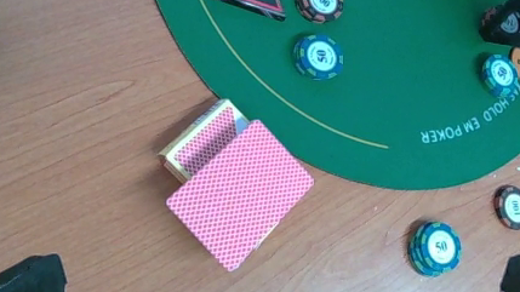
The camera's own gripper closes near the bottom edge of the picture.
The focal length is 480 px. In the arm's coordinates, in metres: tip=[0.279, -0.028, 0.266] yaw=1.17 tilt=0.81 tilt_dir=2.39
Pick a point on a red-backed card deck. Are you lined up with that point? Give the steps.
Red-backed card deck: pixel (251, 184)
Spot straight below the gripper: (156, 275)
Offset right in the image ≈ 0.057 m
Offset up in the image ≈ 0.060 m
Image right, in the arm's axes = (cos(yaw), sin(yaw)) = (cos(1.17), sin(1.17)) = (0.390, 0.921)
Image up, in the arm's axes = (-sin(yaw), cos(yaw)) = (-0.921, 0.390)
Move = offset right × image right + offset up × image up = 0.057 × (0.390, 0.921) + 0.060 × (-0.921, 0.390) = (-0.033, 0.076) m
New position = tip + move = (0.279, -0.028) + (-0.033, 0.076) = (0.246, 0.048) m
Length of the move = √((-0.033)² + 0.076²) = 0.083 m
Lined up (within 0.02 m)? 0.083 ≥ 0.02, so no
